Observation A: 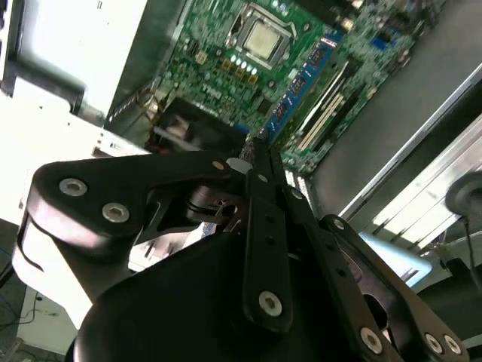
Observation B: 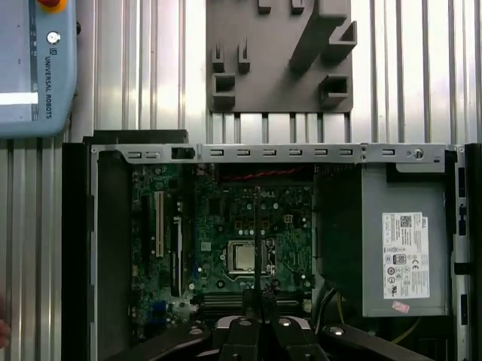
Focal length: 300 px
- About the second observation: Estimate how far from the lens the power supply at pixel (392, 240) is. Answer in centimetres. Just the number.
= 26.8
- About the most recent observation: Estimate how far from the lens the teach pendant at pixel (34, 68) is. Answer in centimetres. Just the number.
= 38.1
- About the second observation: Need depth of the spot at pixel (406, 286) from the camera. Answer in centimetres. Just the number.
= 26.8
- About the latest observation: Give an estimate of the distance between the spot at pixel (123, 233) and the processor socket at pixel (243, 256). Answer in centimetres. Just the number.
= 15.6
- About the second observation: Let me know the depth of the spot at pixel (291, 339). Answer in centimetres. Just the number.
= 10.1
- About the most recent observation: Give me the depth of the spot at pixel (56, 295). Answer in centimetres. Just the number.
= 40.9
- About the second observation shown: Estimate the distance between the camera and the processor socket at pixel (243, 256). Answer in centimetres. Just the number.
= 40.0
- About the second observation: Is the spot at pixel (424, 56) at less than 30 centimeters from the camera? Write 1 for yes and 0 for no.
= 0
